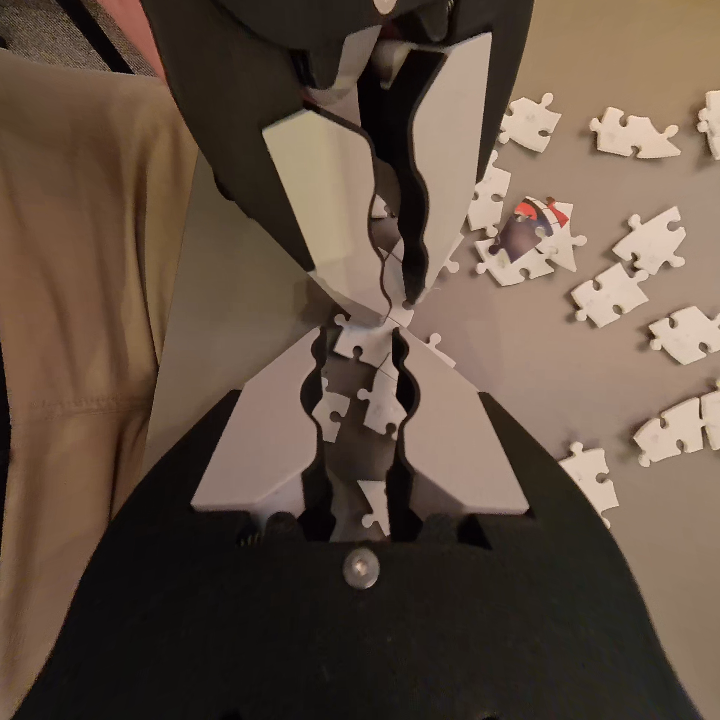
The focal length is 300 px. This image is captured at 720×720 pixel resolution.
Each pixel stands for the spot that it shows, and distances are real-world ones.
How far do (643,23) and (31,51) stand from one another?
154.3 centimetres

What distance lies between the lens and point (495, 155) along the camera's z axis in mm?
159

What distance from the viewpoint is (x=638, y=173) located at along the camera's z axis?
0.163 meters

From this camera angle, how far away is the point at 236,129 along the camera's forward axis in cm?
6.8

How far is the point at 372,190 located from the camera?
0.093 metres

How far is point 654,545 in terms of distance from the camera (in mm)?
150

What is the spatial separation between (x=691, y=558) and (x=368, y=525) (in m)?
0.161

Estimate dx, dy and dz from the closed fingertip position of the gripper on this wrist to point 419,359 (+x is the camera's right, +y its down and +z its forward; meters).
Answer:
(0.021, 0.015, -0.044)

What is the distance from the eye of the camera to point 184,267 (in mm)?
159

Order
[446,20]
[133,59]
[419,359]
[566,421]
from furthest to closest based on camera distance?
[133,59]
[566,421]
[419,359]
[446,20]

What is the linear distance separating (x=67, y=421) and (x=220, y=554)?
0.570ft

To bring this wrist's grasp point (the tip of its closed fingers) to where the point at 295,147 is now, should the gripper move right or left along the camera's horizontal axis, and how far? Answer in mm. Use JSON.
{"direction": "left", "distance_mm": 17}

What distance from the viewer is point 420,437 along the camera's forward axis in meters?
0.078

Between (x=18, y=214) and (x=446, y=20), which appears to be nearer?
(x=446, y=20)

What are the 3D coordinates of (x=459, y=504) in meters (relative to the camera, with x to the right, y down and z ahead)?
(0.021, 0.030, 0.063)

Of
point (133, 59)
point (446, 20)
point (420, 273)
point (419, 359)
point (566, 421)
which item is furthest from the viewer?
point (133, 59)

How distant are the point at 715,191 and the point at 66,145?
0.357 metres

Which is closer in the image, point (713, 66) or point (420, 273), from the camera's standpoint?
point (420, 273)

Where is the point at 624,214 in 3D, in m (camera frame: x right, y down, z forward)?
(0.142, -0.078, 0.161)

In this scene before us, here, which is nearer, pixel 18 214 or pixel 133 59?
pixel 18 214

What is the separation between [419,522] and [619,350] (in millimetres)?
136

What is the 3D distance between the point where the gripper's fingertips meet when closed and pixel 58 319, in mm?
165

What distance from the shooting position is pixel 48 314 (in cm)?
16.2

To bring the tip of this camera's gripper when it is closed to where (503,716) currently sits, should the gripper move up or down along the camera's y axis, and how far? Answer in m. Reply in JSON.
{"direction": "down", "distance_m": 0.058}

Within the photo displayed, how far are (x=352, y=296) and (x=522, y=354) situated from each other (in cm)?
9.8

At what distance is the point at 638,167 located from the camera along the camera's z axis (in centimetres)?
16.3

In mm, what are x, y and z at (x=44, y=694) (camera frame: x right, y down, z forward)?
(-42, 44, 40)
